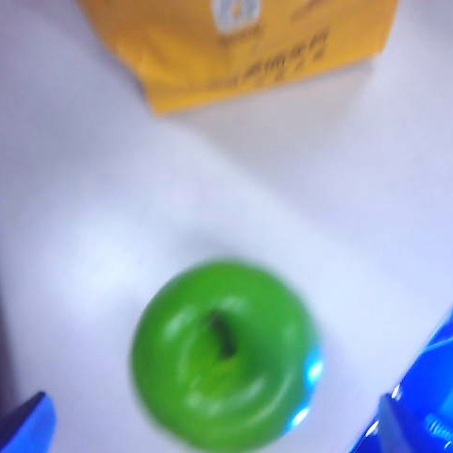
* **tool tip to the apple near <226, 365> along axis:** 5.5 cm
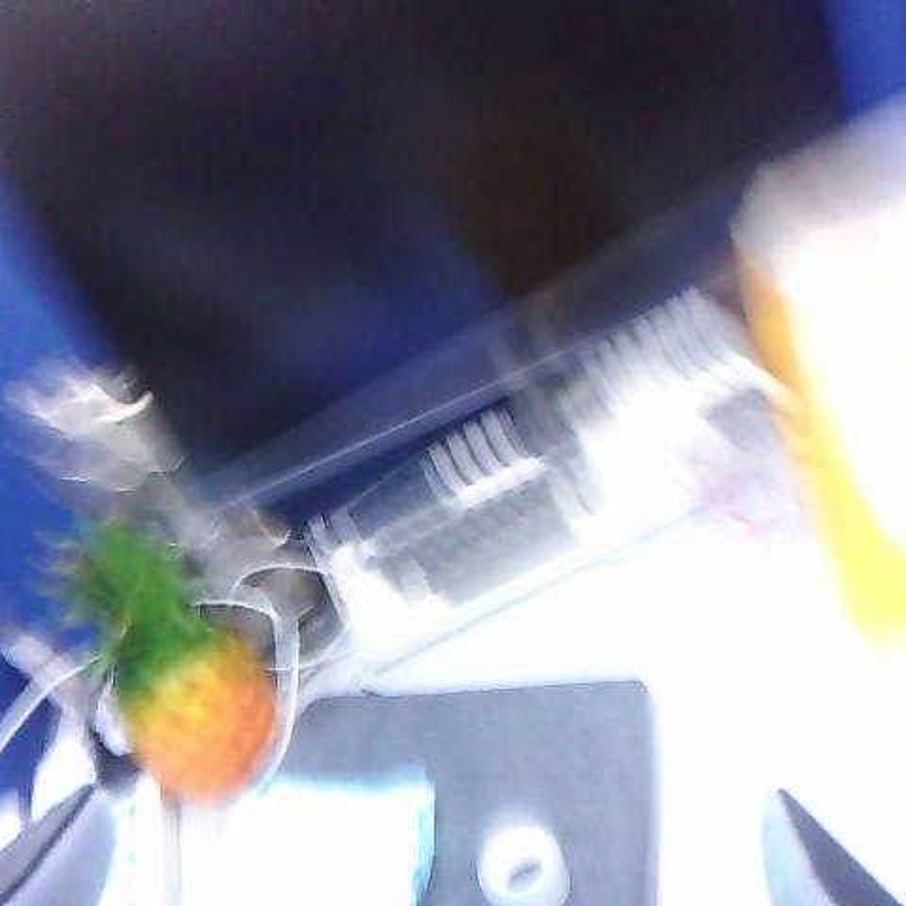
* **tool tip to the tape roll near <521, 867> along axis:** 23.2 cm
